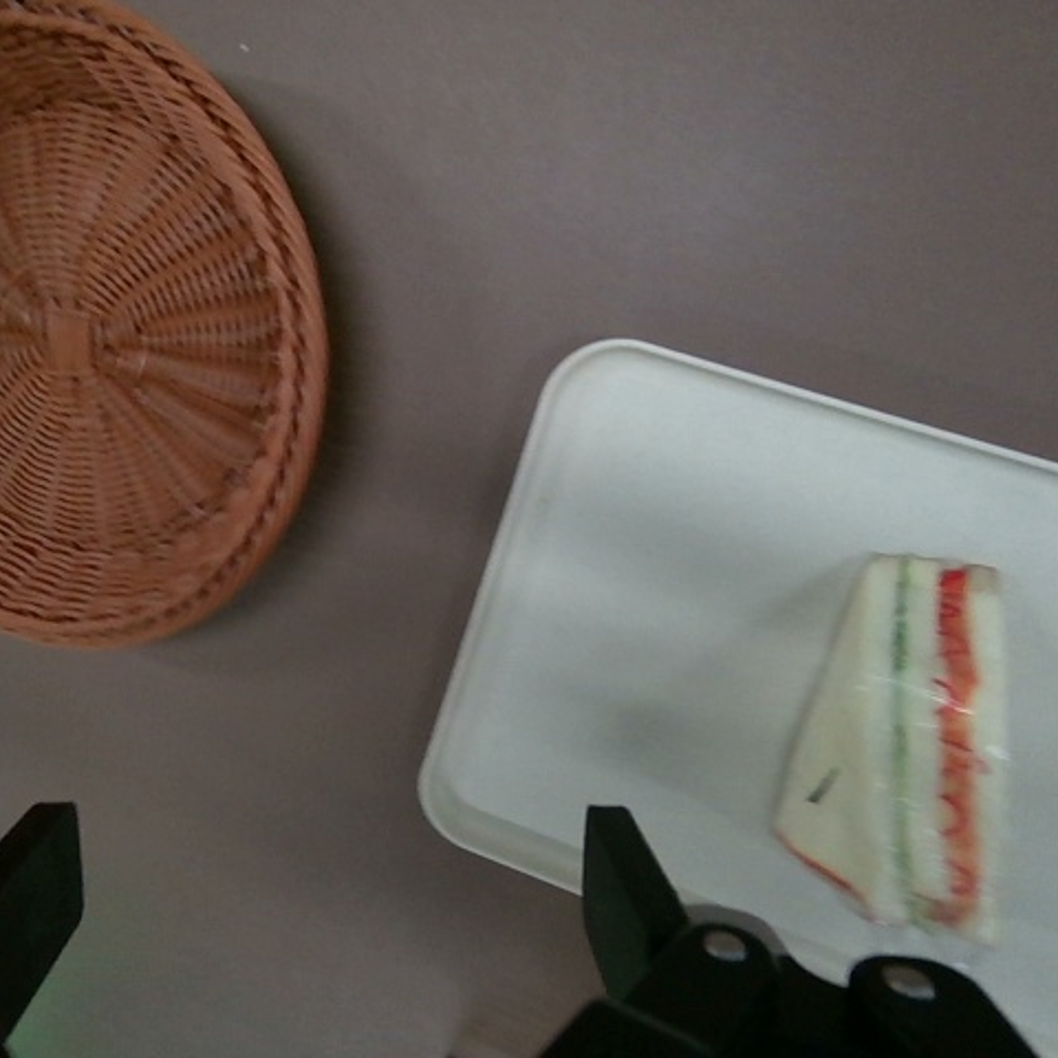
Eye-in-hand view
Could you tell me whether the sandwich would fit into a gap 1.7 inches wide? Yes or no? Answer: no
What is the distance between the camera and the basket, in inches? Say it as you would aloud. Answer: seventeen inches
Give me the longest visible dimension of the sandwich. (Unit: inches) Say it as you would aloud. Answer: six inches
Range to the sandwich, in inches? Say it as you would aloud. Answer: twelve inches
